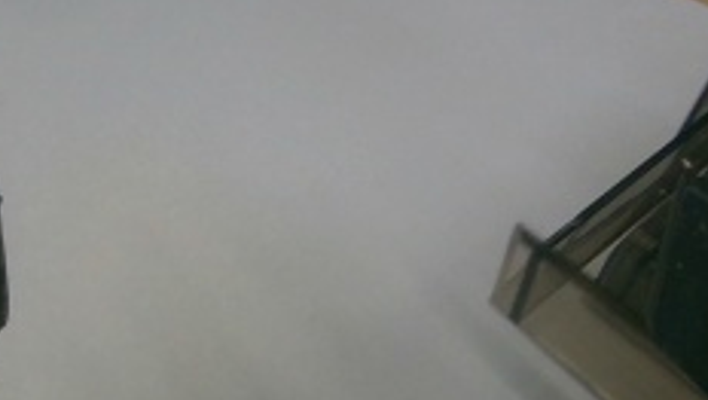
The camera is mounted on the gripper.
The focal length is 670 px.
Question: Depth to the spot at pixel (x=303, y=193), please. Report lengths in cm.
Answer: 27.0 centimeters

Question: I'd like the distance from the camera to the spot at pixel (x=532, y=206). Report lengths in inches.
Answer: 10.8 inches

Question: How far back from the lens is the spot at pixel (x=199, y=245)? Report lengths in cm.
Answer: 25.0 centimeters

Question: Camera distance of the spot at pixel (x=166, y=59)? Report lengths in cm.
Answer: 32.3 centimeters

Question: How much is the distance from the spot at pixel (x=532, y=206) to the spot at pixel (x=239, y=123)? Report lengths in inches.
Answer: 5.1 inches

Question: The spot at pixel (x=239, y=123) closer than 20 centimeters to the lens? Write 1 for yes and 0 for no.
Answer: 0

